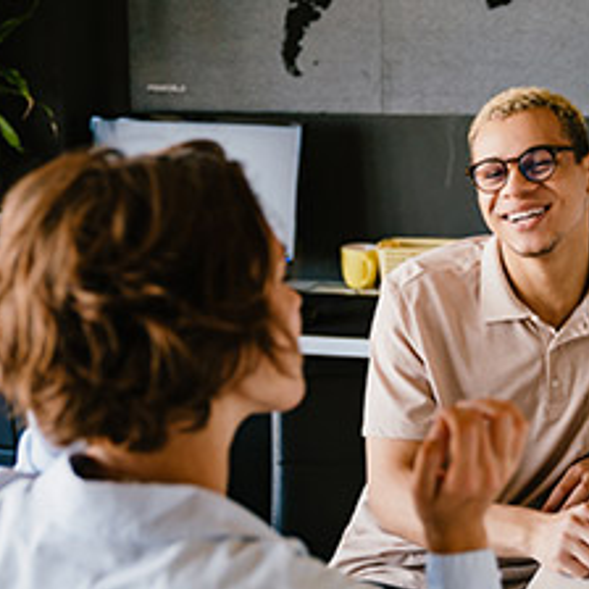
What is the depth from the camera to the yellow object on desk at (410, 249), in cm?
376.1
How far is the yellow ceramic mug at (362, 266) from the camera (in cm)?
385.2
